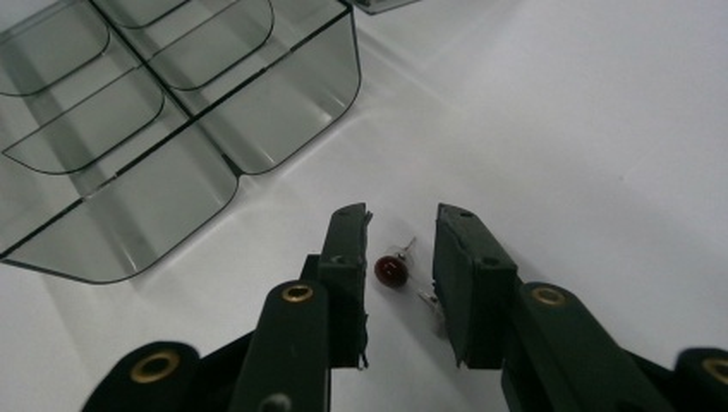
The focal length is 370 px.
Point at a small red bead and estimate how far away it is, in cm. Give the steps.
Position in the image: (390, 268)
Opposite edges: (375, 272), (407, 272)
Size in pixels = 407 - 375 = 32 px
True size ≈ 1.1 cm
Depth = focal length × true size / size in pixels = 370 × 1.1 / 32 = 12.7 cm
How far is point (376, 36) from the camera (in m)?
0.175
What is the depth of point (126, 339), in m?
0.128
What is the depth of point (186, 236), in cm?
14.1
